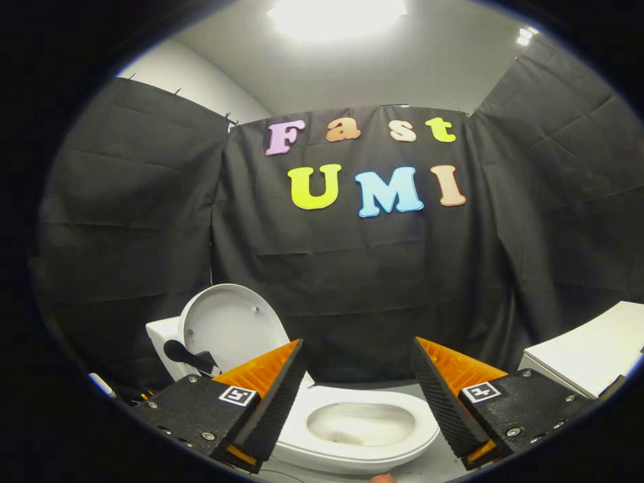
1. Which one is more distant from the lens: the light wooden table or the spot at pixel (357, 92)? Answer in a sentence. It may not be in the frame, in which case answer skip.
skip
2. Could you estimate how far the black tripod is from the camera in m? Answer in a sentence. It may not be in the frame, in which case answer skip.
skip
